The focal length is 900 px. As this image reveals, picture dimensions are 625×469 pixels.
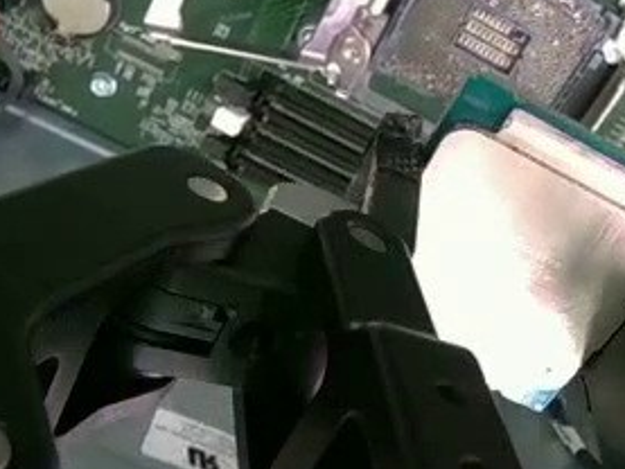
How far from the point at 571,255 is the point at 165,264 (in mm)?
71

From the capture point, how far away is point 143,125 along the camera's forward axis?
0.307m

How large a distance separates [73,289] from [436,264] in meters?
0.075

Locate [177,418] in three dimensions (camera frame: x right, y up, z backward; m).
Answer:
(-0.034, -0.047, -0.230)

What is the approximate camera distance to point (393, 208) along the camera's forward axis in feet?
0.407

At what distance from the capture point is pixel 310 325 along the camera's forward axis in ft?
0.341

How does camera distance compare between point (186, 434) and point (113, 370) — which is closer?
point (113, 370)

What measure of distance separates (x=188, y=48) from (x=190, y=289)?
0.655ft

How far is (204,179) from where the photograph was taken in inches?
4.28

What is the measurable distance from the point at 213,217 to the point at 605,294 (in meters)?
0.074

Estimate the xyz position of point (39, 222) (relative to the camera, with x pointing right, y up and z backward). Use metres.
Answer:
(-0.026, 0.001, -0.091)

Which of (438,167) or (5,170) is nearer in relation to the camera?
(438,167)

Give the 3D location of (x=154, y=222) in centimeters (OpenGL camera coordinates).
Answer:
(-1.6, 0.1, -9.8)

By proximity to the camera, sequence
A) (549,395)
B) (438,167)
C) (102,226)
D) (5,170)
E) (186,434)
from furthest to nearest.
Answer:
(5,170), (186,434), (549,395), (438,167), (102,226)

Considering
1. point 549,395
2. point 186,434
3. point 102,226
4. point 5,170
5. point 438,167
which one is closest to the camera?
point 102,226

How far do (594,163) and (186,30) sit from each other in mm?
180

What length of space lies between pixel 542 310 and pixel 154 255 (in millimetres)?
77

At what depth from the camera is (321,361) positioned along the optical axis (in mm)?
102

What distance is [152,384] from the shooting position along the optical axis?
0.105m

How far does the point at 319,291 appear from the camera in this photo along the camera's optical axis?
10.3cm

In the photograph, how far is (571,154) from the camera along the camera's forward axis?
0.442 ft

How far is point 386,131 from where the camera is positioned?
14.0 cm

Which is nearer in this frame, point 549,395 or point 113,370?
point 113,370
